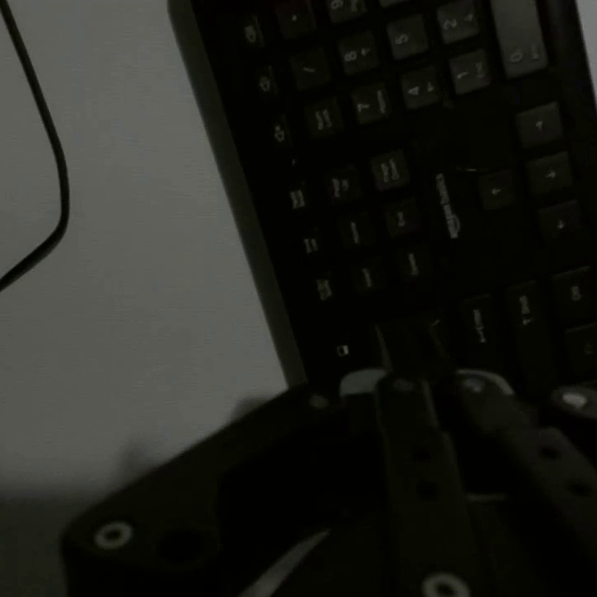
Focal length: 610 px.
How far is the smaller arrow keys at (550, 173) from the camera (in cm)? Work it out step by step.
Actual size ≈ 1.6 cm
Edges: (529, 180), (570, 168)
Apparent size = √((570 − 529)² + (180 − 168)²) = 43 px
Distance from the camera = focal length × actual size ÷ apparent size = 610 × 1.6 ÷ 43 = 22.7 cm
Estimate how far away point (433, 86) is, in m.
0.233
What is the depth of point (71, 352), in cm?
29.7
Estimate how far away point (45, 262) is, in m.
0.288
